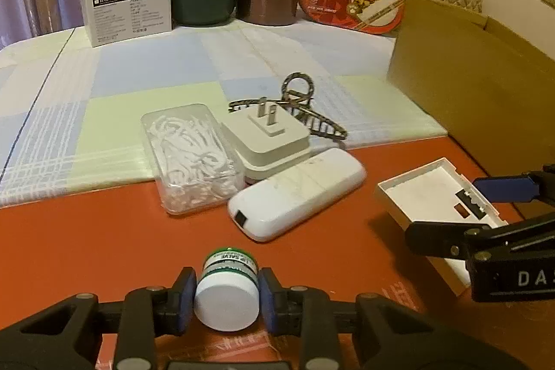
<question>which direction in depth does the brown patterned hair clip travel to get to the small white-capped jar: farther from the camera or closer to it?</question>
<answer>closer</answer>
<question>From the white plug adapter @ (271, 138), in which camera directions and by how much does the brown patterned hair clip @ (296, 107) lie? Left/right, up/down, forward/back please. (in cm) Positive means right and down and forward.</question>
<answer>[2.9, -3.6, 4.1]</answer>
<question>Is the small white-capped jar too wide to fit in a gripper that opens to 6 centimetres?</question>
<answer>no</answer>
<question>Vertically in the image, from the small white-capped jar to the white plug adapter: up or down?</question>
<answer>up</answer>
